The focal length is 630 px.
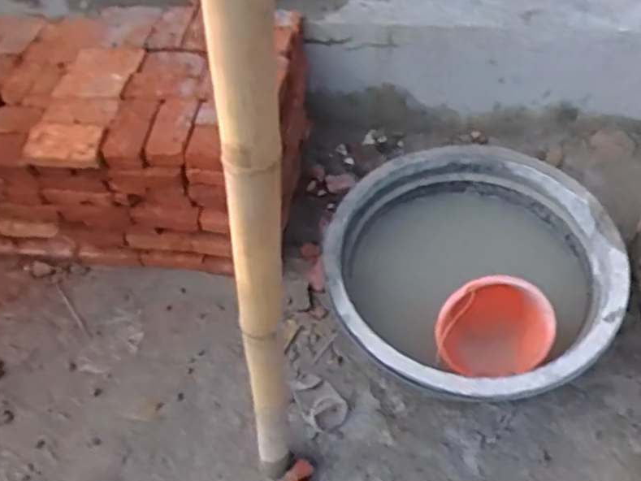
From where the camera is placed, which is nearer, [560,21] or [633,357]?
[633,357]

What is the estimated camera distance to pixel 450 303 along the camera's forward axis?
1.451 metres

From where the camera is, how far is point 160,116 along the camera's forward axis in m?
1.761

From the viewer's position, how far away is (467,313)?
4.730ft

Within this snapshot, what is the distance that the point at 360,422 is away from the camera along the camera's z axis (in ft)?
5.312

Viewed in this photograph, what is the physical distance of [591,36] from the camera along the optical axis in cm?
192.9

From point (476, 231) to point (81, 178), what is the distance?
1.118 metres

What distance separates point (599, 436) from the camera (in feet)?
4.965

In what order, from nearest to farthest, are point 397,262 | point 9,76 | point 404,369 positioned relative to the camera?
point 404,369 < point 397,262 < point 9,76

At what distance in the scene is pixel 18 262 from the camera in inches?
78.87

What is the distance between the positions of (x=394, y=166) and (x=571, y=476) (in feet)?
3.021

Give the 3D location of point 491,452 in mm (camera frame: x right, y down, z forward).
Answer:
(408, 505, 1516)

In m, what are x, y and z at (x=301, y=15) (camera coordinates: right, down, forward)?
(-0.063, -0.762, 2.130)

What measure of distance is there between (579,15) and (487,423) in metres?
1.268

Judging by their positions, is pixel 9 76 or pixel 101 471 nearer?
pixel 101 471

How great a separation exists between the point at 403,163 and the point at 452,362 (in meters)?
0.629

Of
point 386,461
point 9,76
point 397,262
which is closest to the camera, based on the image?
point 386,461

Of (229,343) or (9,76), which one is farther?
(9,76)

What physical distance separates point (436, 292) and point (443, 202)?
269mm

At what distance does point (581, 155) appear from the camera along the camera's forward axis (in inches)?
84.59

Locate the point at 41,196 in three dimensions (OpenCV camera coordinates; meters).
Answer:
(-0.804, -0.128, 1.827)

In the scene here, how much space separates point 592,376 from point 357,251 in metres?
0.692

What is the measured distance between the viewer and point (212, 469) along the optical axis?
1.569 metres
